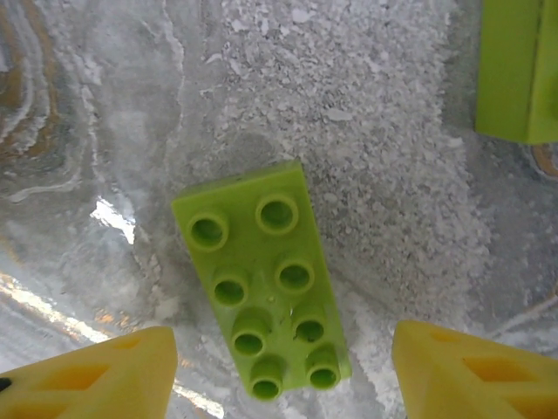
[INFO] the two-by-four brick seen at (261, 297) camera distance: 3.3 inches.
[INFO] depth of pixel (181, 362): 4.2 inches.
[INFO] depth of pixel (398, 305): 3.9 inches.
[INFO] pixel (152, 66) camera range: 3.0 inches.
